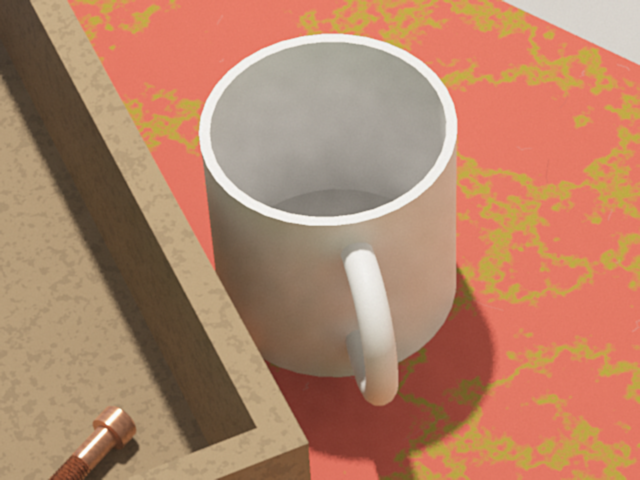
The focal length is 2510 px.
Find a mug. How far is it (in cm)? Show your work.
Position in the image: (334, 161)
Endpoints: (328, 35), (328, 376)
Span in pixels = 376 - 35 = 341 px
Real span ≈ 10.8 cm
Distance from the camera = focal length × real span / span in pixels = 2510 × 10.8 / 341 = 79.5 cm
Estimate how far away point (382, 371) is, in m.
0.742
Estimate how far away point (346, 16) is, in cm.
90.5
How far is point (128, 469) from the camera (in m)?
0.778
